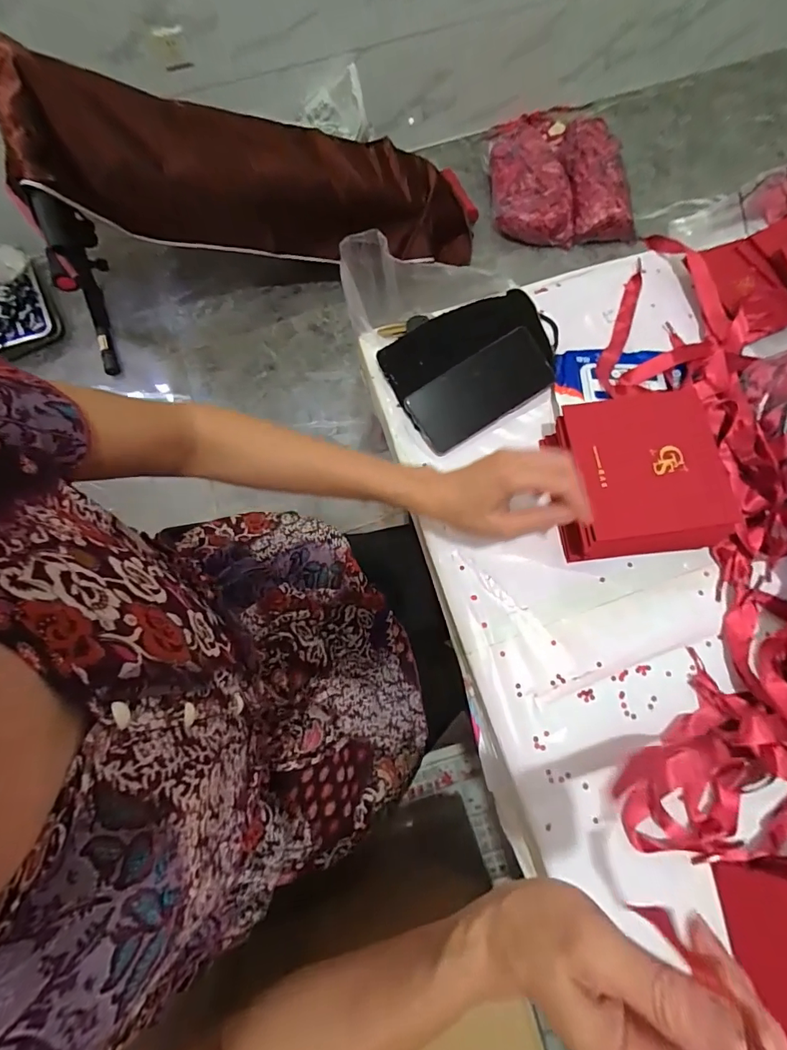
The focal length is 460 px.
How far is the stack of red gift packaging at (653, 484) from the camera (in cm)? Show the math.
Edges: (560, 536), (737, 501)
Actual size parallel to the image plane: about 18.8 cm
Apparent size = sqrt((737 - 560)^2 + (536 - 501)^2) = 180 px
Depth = focal length * actual size / apparent size = 460 * 18.8 / 180 = 48.0 cm
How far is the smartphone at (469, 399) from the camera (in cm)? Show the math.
Edges: (418, 431), (542, 353)
Actual size parallel to the image plane: about 16.6 cm
Apparent size = sqrt((542 - 418)^2 + (431 - 353)^2) = 146 px
Depth = focal length * actual size / apparent size = 460 * 16.6 / 146 = 52.3 cm
